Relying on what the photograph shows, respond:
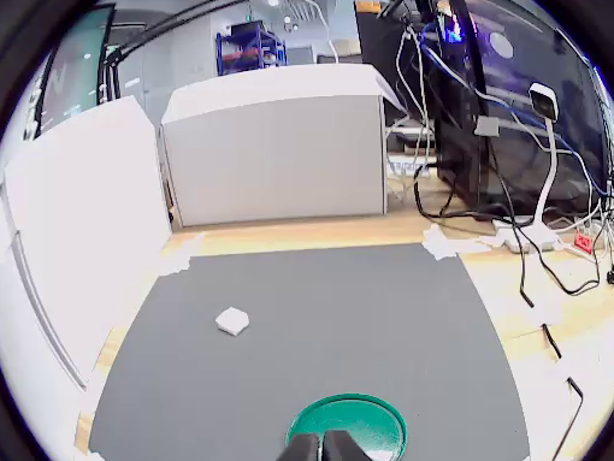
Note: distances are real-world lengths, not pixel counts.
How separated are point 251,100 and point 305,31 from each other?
4.922 metres

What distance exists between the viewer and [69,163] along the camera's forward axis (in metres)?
0.259

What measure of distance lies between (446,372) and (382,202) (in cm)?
30.7

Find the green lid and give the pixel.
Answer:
(349, 429)

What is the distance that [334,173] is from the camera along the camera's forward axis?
0.487 metres

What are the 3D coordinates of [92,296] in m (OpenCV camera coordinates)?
(-0.248, 0.069, 0.298)

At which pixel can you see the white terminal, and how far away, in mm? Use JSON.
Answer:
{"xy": [231, 320], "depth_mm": 326}

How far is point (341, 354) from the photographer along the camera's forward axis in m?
0.278

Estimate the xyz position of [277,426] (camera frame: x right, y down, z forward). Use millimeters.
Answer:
(-23, 146, 216)

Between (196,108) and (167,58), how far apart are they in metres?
4.547

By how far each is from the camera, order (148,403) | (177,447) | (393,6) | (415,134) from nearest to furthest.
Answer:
(177,447)
(148,403)
(393,6)
(415,134)

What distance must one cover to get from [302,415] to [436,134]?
54.8cm

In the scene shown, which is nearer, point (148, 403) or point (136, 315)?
point (148, 403)

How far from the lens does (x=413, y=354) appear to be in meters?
0.265

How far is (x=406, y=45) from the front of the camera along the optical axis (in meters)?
0.486

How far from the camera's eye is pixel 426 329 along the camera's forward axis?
28.9 cm

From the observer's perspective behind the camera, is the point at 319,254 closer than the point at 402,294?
No

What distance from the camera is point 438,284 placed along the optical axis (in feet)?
1.131

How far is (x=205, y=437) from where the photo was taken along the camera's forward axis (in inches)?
8.05
